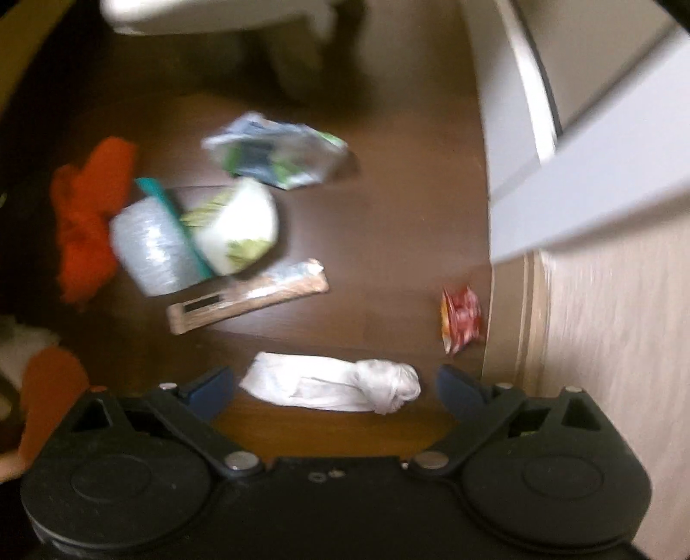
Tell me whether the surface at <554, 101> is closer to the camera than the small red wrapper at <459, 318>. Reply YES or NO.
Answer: YES.
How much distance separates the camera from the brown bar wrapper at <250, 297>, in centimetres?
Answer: ~27.7 centimetres.
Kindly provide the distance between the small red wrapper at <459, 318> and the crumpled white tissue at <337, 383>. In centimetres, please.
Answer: ~11.9 centimetres.
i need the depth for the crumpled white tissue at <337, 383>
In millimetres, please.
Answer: ~260 millimetres.
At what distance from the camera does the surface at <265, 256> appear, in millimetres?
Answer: ~280 millimetres.
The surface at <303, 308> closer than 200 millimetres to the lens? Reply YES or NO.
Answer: NO.
